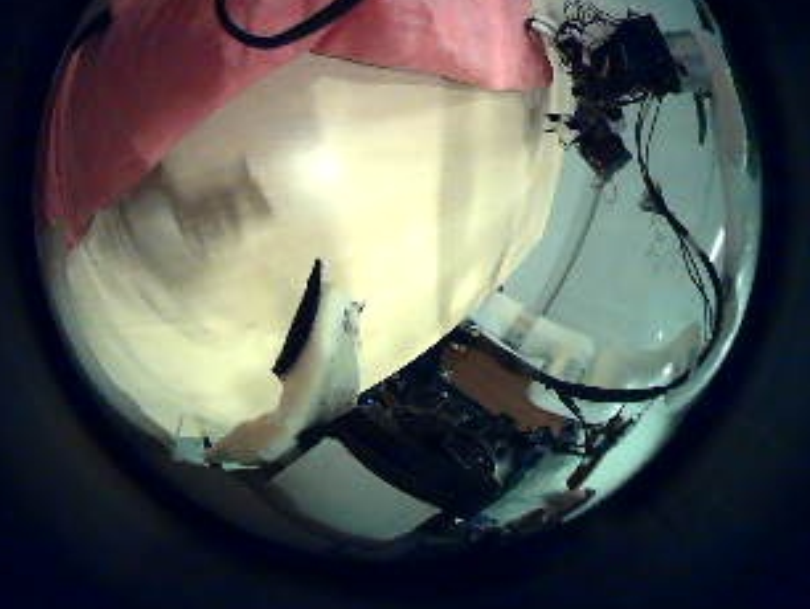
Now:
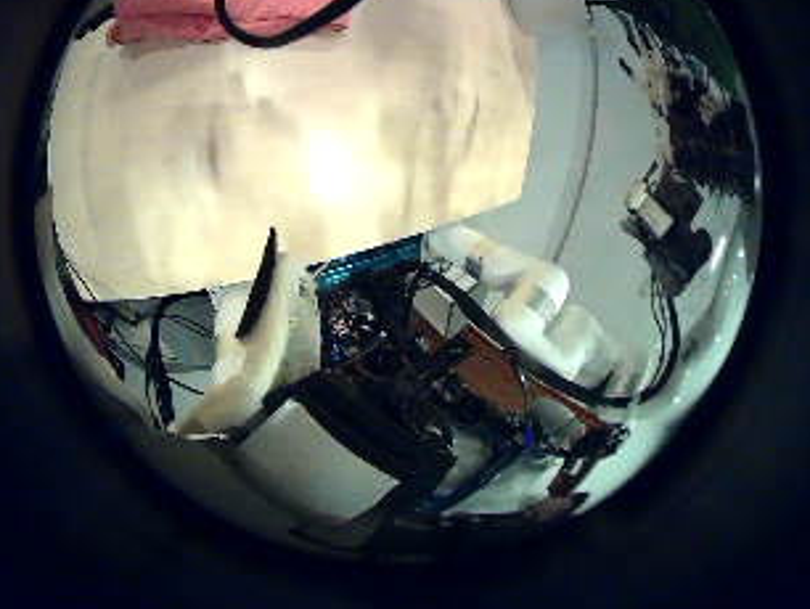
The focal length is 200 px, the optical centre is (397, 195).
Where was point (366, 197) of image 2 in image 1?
[420, 329]
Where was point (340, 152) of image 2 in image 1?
[394, 314]
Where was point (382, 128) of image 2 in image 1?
[442, 265]
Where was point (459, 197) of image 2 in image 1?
[500, 273]
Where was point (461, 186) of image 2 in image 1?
[503, 263]
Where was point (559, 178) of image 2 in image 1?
[573, 195]
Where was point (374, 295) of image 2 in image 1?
hidden
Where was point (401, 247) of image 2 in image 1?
hidden
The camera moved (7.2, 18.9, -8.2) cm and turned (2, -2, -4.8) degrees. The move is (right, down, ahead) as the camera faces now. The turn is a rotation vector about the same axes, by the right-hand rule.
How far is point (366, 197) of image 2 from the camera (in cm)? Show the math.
Same point in image 1: (420, 329)
Lens distortion: too large to triangulate
Estimated depth ≈ 31.4 cm
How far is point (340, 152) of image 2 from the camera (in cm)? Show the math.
Same point in image 1: (394, 314)
Lens distortion: too large to triangulate
Estimated depth ≈ 26.8 cm
